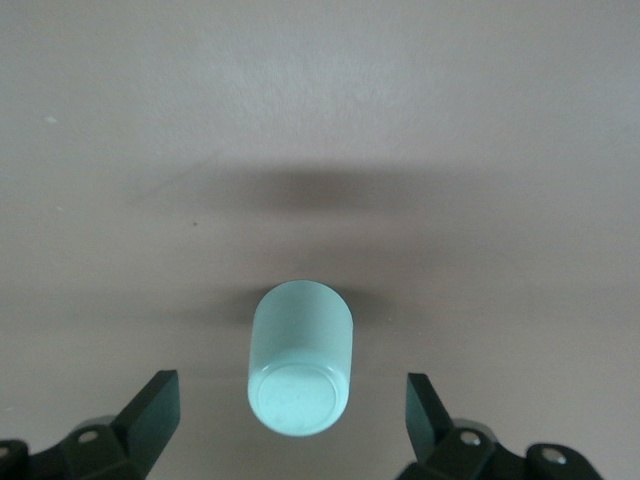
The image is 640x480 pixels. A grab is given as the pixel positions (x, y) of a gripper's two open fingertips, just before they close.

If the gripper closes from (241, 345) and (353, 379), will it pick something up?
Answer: Yes

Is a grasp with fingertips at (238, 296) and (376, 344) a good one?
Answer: No

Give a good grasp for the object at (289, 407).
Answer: [[233, 354], [365, 364]]

